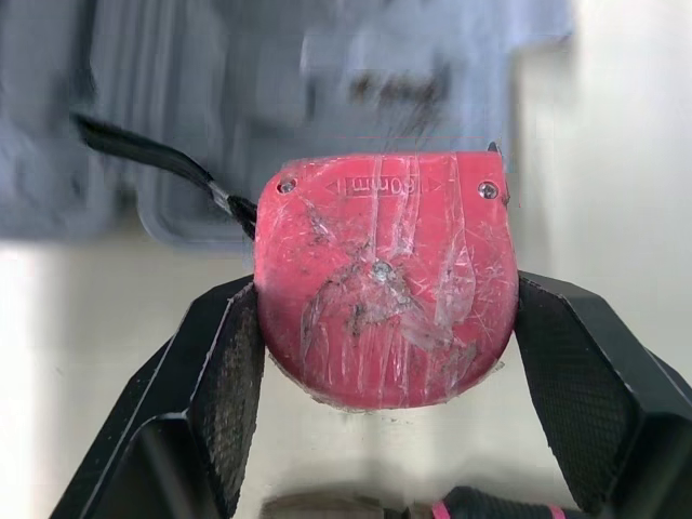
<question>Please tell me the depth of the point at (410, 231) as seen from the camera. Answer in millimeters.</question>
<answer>I'd estimate 92 millimeters.</answer>
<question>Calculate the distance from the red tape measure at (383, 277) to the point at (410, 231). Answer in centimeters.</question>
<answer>They're about 1.2 centimeters apart.</answer>
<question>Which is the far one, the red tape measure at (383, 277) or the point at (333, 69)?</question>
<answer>The point at (333, 69).</answer>
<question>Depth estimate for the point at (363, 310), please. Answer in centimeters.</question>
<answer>Estimated at 8.8 centimeters.</answer>
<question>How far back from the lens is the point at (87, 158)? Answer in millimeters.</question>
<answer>139 millimeters.</answer>
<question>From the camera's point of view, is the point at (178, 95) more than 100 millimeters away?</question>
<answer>Yep.</answer>
